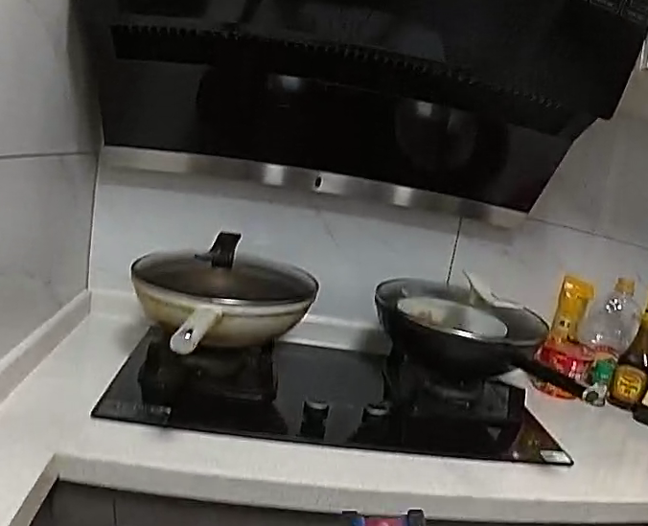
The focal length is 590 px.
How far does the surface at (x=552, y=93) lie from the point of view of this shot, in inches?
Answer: Its depth is about 35.4 inches.
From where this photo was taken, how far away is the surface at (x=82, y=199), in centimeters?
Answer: 114.7 centimeters from the camera.
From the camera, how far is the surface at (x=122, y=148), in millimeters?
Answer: Its depth is about 1147 millimeters.
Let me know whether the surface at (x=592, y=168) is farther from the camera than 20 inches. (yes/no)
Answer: Yes.
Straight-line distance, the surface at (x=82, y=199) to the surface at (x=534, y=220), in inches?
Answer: I get 38.8 inches.
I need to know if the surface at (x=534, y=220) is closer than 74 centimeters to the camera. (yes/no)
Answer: No.
